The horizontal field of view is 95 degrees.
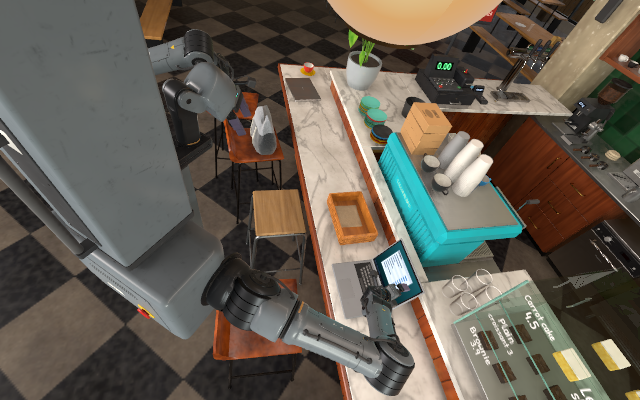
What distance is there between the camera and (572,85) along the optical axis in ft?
9.29

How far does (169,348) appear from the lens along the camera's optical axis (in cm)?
194.7

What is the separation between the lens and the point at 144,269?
1.747 feet

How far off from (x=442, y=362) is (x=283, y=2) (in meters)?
7.03

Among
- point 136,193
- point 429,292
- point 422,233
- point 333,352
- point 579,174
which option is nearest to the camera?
point 136,193

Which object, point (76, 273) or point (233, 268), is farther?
point (76, 273)

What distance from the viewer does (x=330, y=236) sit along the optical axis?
5.354 feet

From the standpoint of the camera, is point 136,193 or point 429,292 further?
point 429,292

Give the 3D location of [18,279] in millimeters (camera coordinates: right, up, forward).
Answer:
(-2109, -556, 2048)

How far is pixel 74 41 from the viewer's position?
0.897 ft

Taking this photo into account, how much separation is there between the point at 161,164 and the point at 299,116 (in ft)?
6.30

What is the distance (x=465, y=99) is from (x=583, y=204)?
1393 mm

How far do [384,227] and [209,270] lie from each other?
4.177ft

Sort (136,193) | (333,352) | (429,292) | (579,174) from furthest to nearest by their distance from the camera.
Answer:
(579,174), (429,292), (333,352), (136,193)

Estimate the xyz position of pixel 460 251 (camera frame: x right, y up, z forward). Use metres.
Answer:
(0.715, -0.262, 1.488)

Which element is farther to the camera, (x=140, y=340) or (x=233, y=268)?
(x=140, y=340)

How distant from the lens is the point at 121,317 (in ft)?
6.60

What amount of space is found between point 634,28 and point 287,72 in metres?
2.90

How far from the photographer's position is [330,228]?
65.57 inches

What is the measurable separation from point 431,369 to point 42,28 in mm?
1552

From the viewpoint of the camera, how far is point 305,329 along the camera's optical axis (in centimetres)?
60.0

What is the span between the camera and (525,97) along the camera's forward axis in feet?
9.13

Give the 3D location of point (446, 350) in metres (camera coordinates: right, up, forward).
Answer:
(0.520, -0.619, 1.204)
